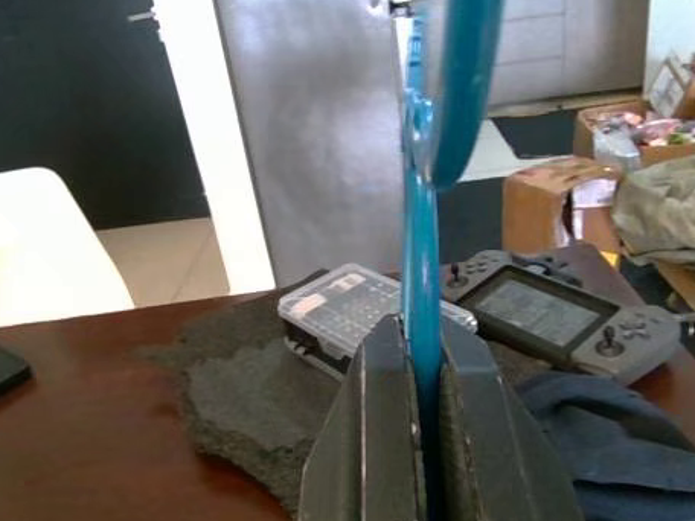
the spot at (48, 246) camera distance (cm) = 115
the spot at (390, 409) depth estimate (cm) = 8
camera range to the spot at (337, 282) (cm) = 53
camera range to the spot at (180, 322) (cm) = 64
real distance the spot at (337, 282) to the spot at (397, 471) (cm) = 46
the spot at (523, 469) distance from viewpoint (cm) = 7
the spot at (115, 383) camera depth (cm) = 56
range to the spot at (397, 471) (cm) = 7
